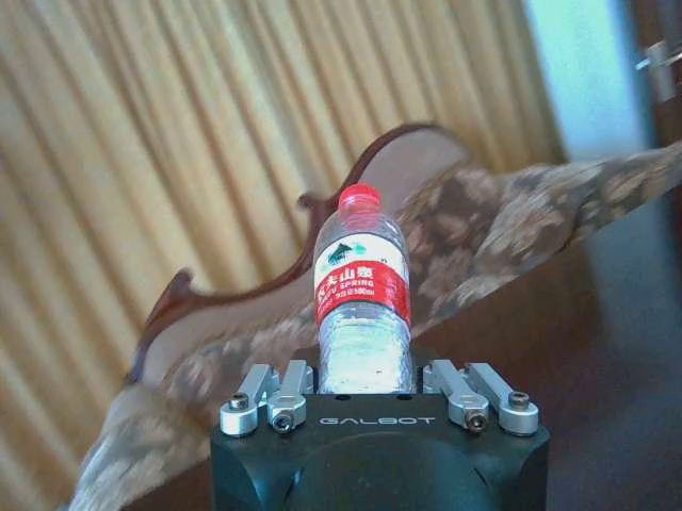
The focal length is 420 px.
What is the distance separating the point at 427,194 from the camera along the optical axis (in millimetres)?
1597

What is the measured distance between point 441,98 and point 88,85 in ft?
6.094

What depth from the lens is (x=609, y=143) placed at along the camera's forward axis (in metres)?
2.095

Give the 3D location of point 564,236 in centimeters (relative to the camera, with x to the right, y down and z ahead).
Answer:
(68.1, -7.5, 128.4)

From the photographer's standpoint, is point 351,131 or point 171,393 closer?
point 171,393

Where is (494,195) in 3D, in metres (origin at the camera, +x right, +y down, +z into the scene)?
(0.598, -0.259, 1.646)

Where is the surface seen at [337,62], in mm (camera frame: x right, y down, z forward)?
(-30, -1081, 2271)

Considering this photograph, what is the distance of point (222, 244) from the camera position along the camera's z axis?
2.119 m

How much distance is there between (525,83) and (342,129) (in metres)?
1.324

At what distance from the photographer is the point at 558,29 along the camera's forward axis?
207.4 cm

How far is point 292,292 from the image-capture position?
1613 mm

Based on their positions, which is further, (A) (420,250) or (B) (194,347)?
(A) (420,250)

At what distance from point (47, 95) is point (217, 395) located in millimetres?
1532

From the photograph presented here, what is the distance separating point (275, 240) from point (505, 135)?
164.9 centimetres

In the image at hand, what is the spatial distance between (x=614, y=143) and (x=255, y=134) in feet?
5.878

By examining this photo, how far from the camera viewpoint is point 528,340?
0.452 metres

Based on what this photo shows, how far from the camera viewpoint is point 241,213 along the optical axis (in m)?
2.138

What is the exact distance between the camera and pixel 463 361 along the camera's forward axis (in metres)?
0.460

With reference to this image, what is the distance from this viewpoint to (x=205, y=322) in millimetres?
1526

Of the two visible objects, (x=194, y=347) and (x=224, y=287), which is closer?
(x=194, y=347)

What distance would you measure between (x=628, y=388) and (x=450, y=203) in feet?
4.308

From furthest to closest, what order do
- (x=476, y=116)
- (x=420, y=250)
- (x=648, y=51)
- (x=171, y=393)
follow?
(x=476, y=116)
(x=648, y=51)
(x=420, y=250)
(x=171, y=393)

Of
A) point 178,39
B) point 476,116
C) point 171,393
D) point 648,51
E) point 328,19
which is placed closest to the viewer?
point 171,393
